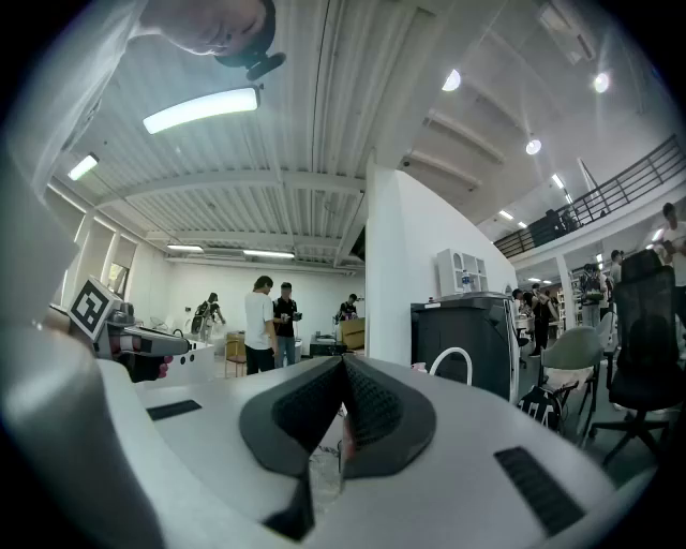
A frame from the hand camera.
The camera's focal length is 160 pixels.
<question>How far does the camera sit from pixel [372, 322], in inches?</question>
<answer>I'd say 45.9 inches.</answer>
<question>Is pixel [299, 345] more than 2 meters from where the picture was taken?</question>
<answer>yes</answer>
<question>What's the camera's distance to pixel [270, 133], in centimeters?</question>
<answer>Looks like 117.2 centimeters.</answer>
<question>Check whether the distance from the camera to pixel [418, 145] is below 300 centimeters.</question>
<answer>no</answer>
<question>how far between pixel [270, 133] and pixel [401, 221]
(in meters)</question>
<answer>roughly 1.493 meters</answer>
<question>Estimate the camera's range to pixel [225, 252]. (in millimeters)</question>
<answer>Looks like 3721 millimeters.</answer>
